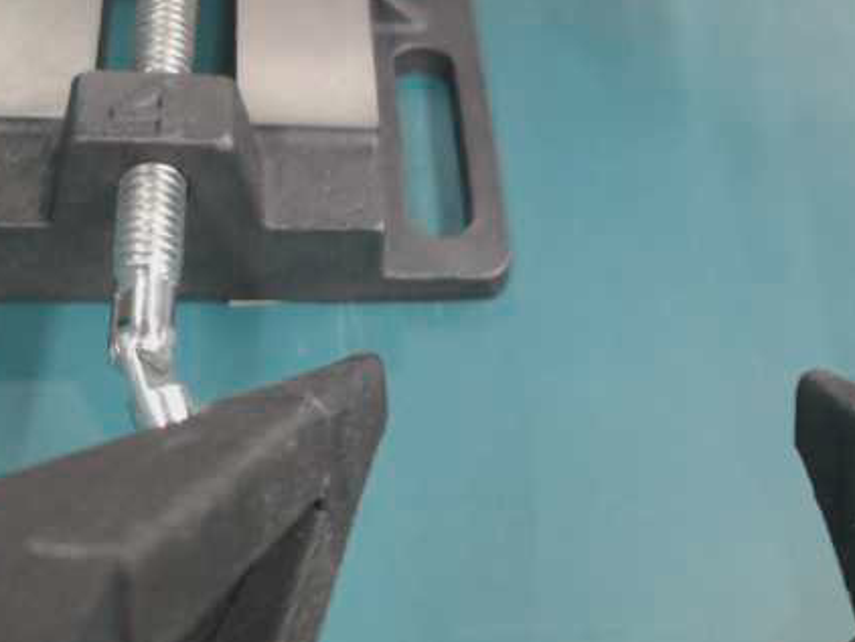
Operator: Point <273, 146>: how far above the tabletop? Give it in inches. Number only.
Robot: 1.3
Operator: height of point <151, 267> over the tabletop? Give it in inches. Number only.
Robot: 1.9
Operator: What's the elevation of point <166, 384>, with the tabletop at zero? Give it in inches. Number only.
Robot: 1.8
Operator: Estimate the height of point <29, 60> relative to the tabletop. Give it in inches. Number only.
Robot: 1.2
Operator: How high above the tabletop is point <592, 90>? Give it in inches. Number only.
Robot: 0.0
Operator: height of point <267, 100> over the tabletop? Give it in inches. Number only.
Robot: 1.3
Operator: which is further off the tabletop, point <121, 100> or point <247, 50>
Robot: point <121, 100>
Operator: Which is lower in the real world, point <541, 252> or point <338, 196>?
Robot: point <541, 252>
